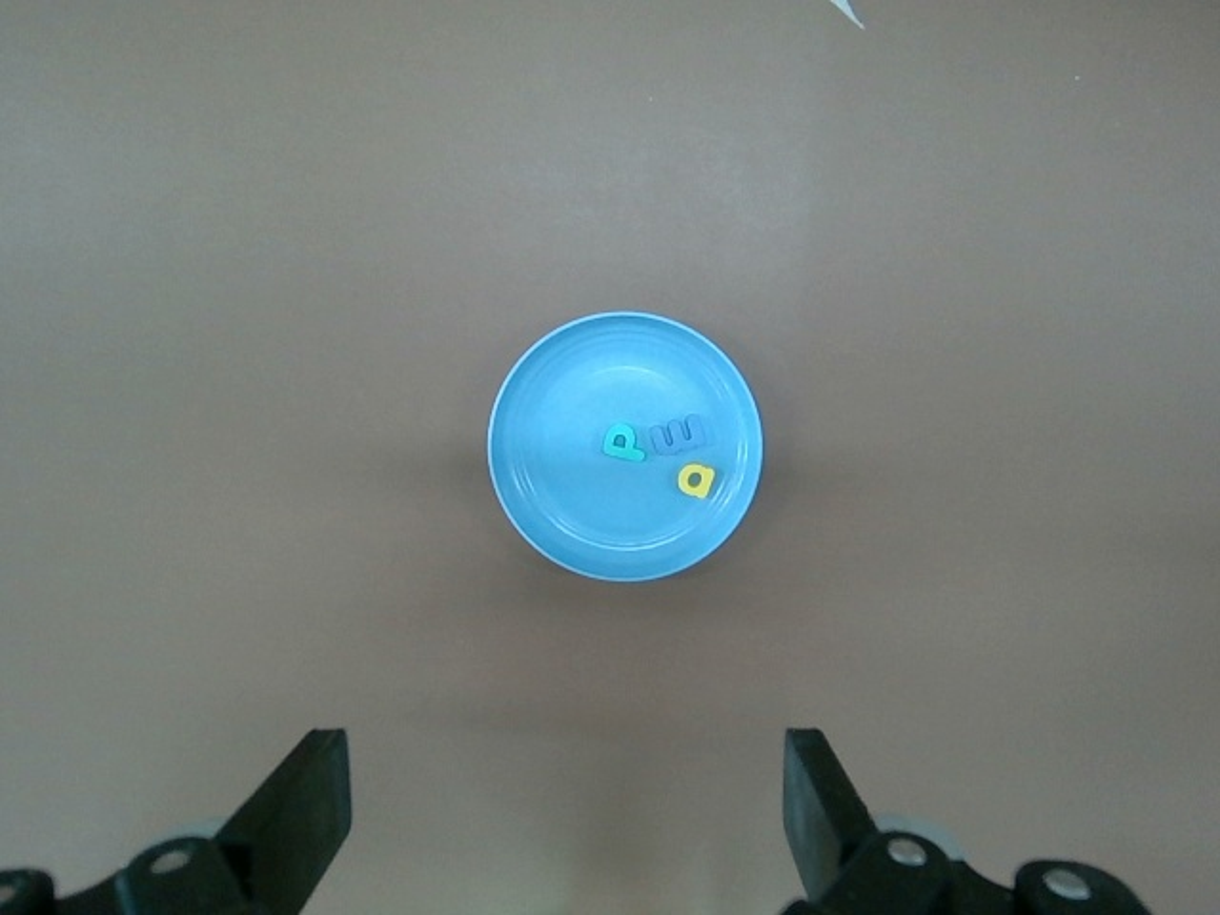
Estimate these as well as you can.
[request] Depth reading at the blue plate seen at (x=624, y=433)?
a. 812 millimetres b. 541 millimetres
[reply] b.
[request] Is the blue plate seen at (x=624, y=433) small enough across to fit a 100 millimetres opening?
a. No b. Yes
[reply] a.
